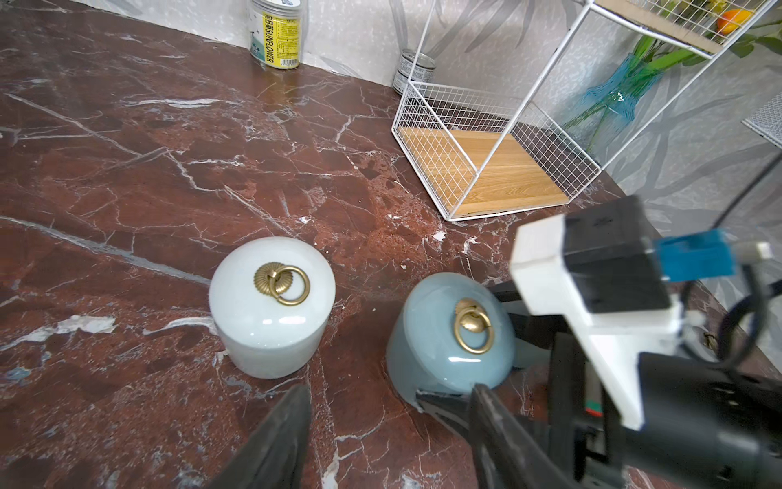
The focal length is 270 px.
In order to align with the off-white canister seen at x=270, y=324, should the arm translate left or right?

left

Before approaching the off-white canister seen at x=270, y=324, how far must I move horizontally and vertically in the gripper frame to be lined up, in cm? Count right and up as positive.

-6.8, -2.1

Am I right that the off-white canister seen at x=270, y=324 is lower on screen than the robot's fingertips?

no

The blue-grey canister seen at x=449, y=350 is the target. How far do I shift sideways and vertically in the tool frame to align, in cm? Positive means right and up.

3.5, -3.6

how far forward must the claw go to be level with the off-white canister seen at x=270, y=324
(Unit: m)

0.057

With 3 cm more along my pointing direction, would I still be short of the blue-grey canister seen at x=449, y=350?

yes

